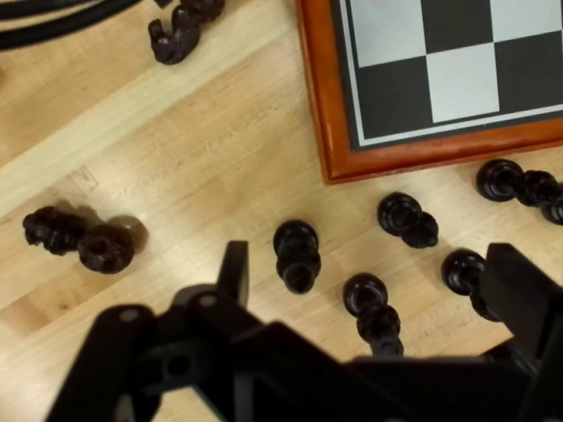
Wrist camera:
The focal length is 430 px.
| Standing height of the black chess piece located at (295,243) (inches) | 3 |
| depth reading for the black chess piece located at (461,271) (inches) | 11 |
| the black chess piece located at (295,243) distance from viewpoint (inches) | 10 |
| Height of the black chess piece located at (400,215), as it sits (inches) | 3 |
